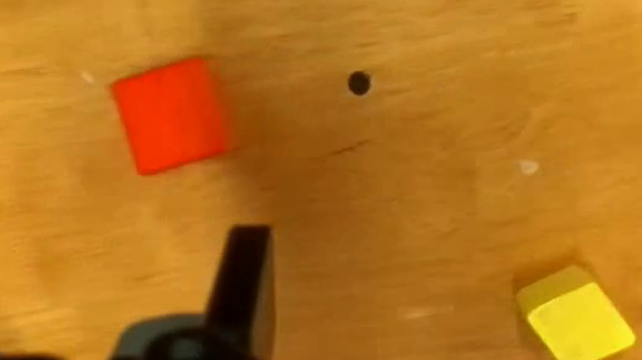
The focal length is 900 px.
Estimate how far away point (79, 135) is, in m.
0.370
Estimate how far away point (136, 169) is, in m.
0.370
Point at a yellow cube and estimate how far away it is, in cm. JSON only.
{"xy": [582, 327], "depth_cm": 34.9}
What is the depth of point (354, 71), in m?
0.364
